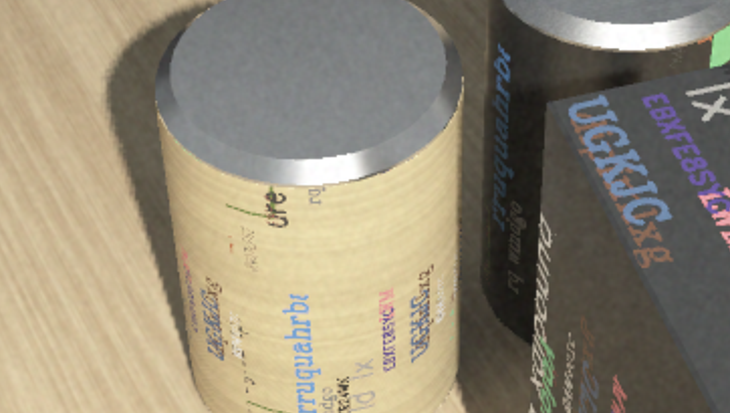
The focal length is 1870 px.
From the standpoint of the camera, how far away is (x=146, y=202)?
56.8cm

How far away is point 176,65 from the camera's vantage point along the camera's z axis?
1.460 ft

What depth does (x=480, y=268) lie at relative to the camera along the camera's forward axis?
0.533 metres

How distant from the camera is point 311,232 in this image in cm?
43.2

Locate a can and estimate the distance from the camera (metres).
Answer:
(317, 212), 0.427 metres

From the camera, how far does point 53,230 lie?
1.840 feet

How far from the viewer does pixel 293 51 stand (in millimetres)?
447

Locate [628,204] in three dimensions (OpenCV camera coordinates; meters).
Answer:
(0.047, 0.000, 0.333)

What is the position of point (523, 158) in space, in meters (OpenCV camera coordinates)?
(0.040, -0.012, 0.472)

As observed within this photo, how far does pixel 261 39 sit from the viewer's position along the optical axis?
45.1 centimetres

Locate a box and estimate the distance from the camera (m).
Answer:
(714, 369), 0.306 m

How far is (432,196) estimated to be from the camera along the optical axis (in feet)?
1.455
